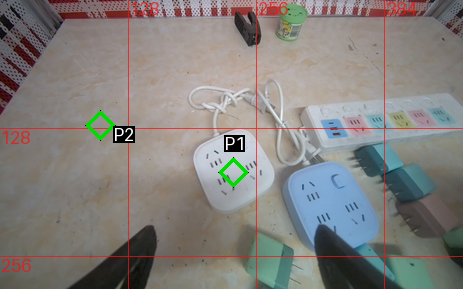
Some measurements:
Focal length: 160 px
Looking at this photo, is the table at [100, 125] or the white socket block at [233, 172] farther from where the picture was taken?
the table

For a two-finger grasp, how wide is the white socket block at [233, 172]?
Maybe 3.8 inches.

